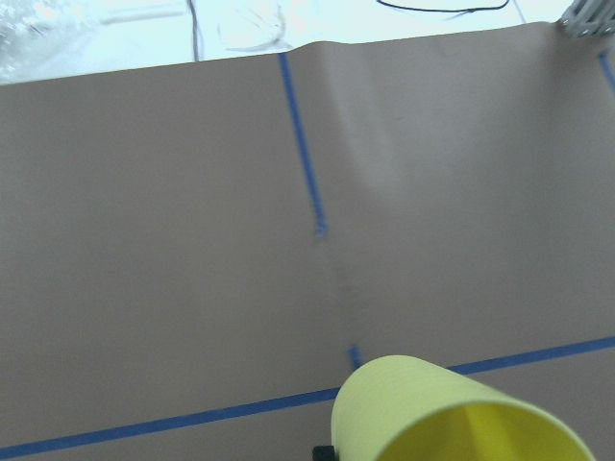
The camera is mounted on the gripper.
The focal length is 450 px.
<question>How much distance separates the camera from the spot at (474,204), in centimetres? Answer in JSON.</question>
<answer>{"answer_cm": 47.2}</answer>
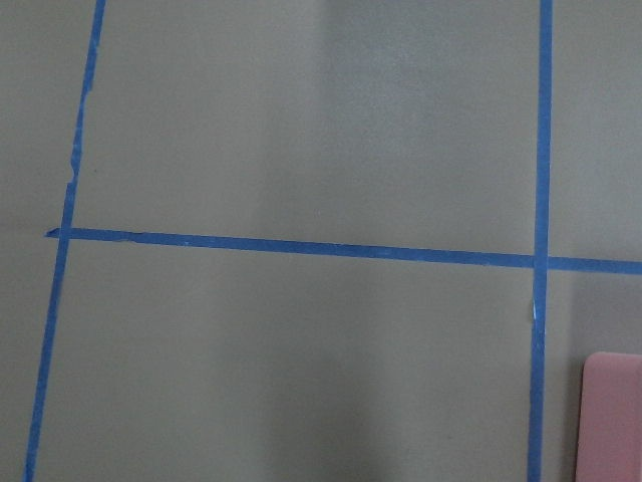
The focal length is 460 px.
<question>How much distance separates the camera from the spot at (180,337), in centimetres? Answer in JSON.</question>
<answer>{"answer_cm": 38.7}</answer>
